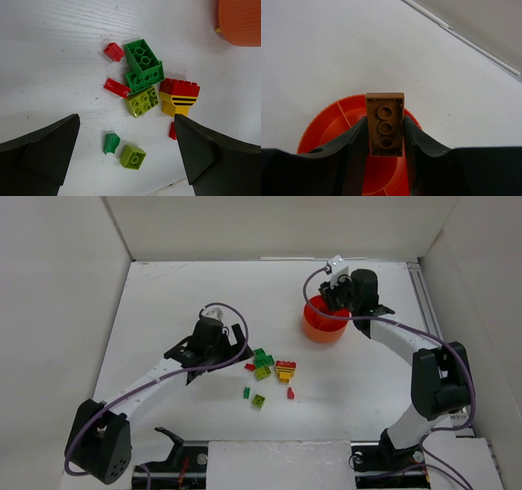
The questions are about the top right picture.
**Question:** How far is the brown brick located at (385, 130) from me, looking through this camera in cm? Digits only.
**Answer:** 14

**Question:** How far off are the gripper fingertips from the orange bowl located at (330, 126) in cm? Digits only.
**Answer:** 11

